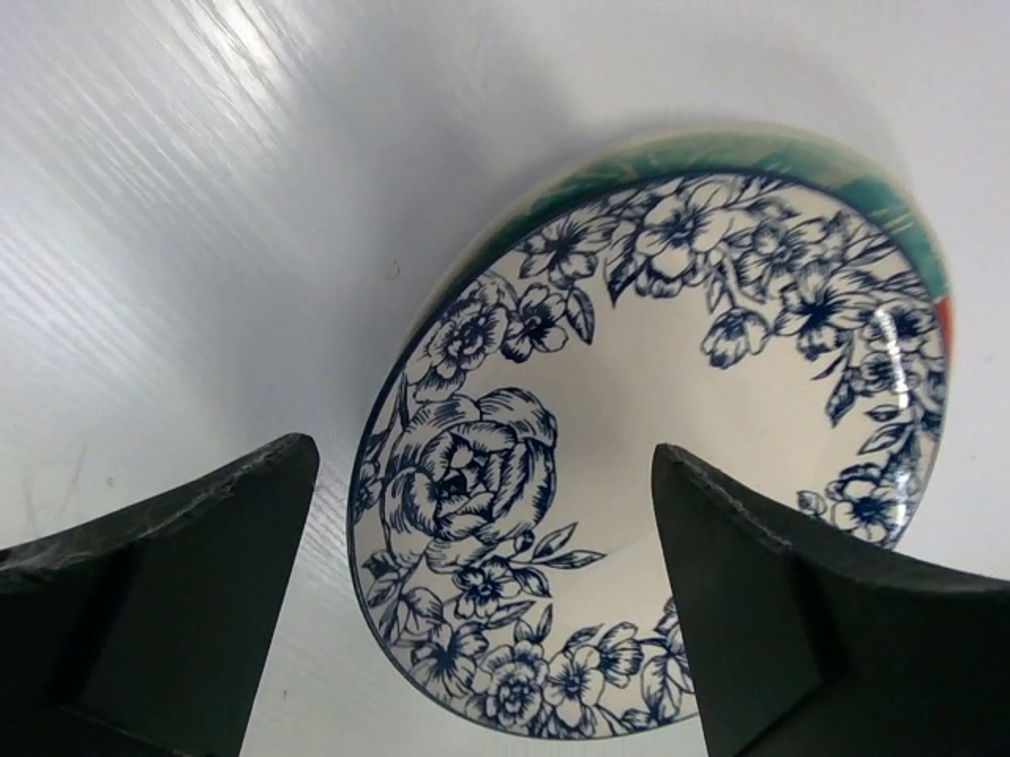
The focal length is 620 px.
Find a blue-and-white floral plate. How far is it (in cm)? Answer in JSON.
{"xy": [728, 295], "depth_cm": 20.0}
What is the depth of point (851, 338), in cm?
21.5
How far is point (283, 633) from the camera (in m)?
0.24
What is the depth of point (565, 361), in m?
0.19
